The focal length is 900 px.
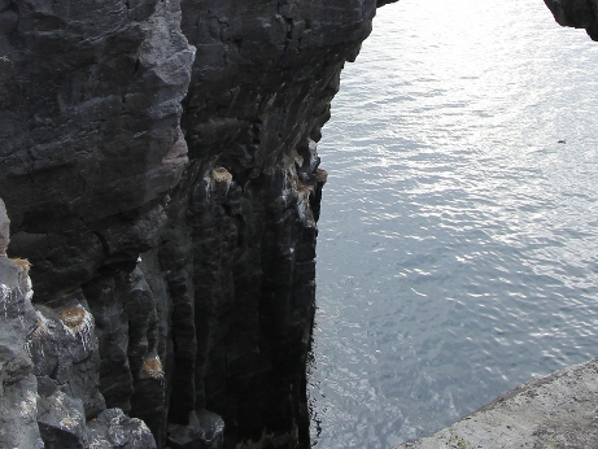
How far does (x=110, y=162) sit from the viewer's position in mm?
20327

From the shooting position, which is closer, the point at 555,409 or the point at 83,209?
the point at 555,409

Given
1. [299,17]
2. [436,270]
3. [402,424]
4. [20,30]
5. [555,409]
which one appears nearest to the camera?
[555,409]

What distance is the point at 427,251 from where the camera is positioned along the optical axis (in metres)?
49.7

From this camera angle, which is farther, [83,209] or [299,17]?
[299,17]

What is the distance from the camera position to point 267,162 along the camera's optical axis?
1236 inches

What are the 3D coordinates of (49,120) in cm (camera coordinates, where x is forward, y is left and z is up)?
(1867, 527, 223)

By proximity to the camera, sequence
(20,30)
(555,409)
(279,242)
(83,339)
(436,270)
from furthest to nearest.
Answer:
(436,270) → (279,242) → (83,339) → (20,30) → (555,409)

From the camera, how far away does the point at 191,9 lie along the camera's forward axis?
23.2 metres

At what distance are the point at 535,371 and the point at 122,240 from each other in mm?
24010

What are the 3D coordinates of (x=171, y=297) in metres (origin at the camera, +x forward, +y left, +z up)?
(28.54, 4.02, -2.22)

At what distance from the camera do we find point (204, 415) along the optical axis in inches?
1199

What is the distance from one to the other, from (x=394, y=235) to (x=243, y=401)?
19230 millimetres

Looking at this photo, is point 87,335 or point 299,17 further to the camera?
point 299,17

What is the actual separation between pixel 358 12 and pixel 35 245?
1324 centimetres

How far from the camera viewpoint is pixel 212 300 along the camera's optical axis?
30412 mm

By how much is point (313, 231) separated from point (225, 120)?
8773 millimetres

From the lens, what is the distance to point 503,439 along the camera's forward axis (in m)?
10.8

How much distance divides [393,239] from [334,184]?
6.75m

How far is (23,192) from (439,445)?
1190 centimetres

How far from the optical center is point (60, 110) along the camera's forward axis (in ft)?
61.3

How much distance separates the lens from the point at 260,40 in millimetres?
25343

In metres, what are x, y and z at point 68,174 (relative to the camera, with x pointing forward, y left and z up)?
(19.85, 5.16, 1.15)
